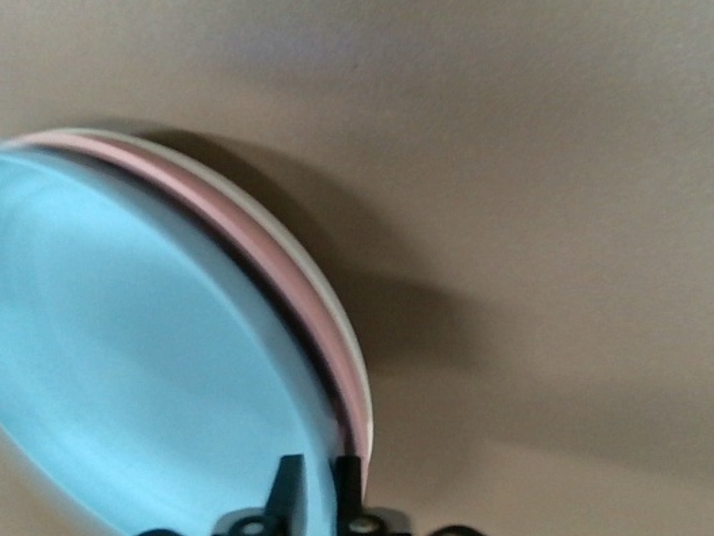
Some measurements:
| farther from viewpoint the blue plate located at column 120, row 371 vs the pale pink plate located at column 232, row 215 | blue plate |
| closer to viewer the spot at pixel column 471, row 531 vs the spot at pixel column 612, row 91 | spot at pixel column 471, row 531 |
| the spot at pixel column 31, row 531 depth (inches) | 15 |
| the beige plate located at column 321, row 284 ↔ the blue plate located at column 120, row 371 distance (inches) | 5 |
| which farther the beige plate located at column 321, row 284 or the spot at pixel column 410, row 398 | spot at pixel column 410, row 398 |
